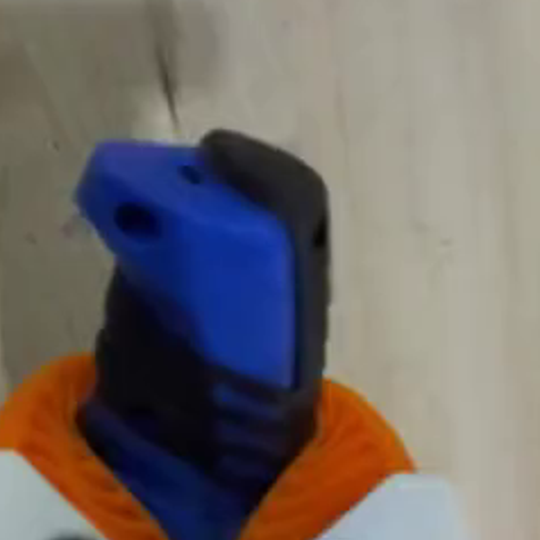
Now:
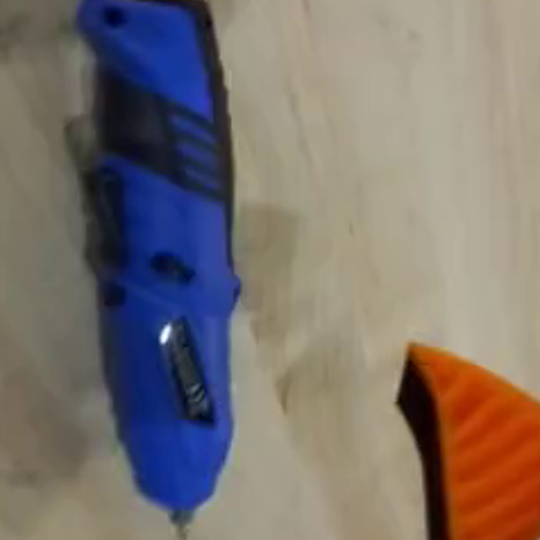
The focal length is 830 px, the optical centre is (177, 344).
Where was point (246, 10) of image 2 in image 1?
hidden
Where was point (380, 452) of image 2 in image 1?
out of view
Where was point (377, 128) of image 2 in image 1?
[409, 320]
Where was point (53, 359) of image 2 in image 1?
hidden
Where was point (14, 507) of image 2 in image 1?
out of view
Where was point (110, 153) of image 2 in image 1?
moved
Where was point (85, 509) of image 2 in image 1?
out of view
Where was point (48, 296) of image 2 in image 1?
hidden
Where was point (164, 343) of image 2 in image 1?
moved
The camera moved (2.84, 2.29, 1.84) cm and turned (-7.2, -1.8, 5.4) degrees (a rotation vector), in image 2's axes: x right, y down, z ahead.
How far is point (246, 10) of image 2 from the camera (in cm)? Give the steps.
In image 1: hidden, so can't triangulate
Estimated depth ≈ 29.9 cm
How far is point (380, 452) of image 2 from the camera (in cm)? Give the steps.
In image 1: out of view, so can't triangulate
Estimated depth ≈ 43.3 cm
